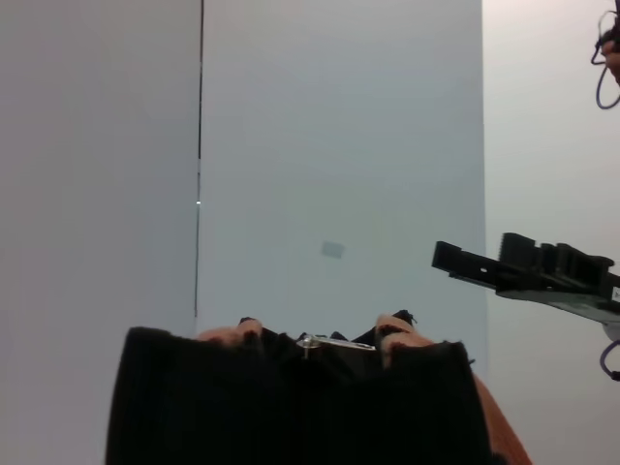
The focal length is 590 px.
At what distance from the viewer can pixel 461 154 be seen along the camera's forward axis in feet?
2.46

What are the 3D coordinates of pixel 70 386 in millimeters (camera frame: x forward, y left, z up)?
(618, 242, -157)

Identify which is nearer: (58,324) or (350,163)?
(58,324)

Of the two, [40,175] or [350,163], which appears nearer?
[40,175]

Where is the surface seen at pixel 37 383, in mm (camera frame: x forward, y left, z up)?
(577, 257, -143)

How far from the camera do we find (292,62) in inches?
32.08

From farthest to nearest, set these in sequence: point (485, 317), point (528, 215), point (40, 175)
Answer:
point (528, 215), point (485, 317), point (40, 175)

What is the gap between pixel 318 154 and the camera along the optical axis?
0.80 metres

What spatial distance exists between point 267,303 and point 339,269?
4.28 inches

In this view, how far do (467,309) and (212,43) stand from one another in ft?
1.66

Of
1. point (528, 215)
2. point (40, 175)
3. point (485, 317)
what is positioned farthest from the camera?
point (528, 215)

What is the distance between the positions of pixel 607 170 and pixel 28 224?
171.1cm

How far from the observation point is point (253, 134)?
2.691ft

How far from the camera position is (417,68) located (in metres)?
0.77

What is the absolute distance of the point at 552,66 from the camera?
1.87 m

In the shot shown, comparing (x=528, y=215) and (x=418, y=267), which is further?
(x=528, y=215)

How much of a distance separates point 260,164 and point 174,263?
179mm

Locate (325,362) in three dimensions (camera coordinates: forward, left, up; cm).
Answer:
(22.1, -0.8, -4.8)

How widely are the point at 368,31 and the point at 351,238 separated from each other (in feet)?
0.91

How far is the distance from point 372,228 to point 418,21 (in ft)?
0.91

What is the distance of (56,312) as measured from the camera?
60.0cm

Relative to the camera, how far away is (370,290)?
0.76 meters

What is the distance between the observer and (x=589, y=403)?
158.3 centimetres
